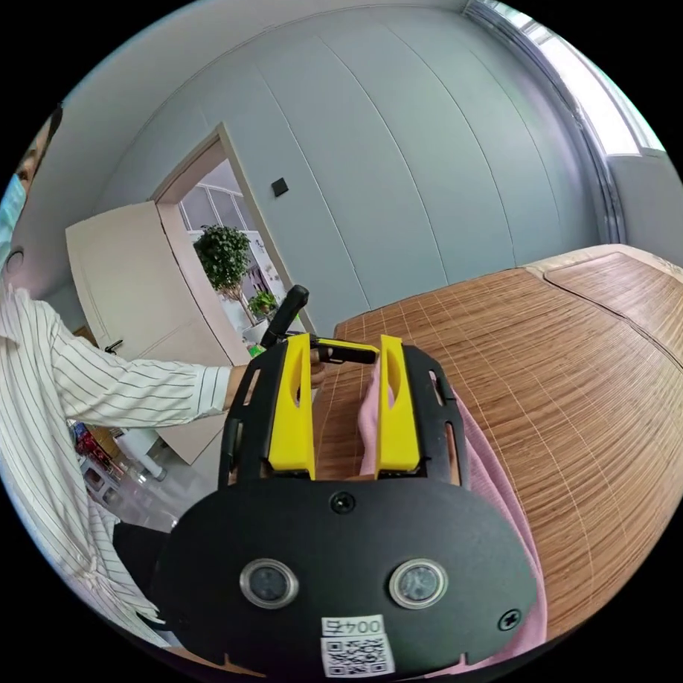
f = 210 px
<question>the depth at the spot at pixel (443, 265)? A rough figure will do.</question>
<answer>144 cm</answer>
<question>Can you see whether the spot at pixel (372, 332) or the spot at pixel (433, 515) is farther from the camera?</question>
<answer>The spot at pixel (372, 332)</answer>
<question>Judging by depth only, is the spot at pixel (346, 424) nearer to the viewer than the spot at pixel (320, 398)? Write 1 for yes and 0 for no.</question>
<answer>1</answer>
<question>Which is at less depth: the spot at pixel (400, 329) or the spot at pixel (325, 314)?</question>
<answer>The spot at pixel (400, 329)</answer>
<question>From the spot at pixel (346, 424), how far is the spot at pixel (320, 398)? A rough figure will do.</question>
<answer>13 cm</answer>
